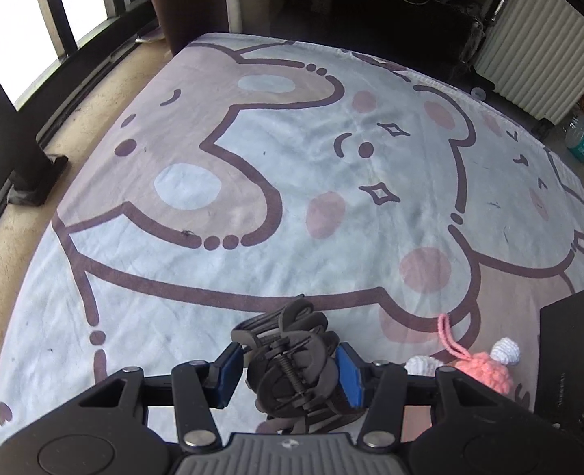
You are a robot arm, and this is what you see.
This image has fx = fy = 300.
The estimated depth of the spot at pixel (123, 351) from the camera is 7.2 inches.
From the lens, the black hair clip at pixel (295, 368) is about 5.5 inches away.
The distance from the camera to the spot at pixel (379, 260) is 9.0 inches.
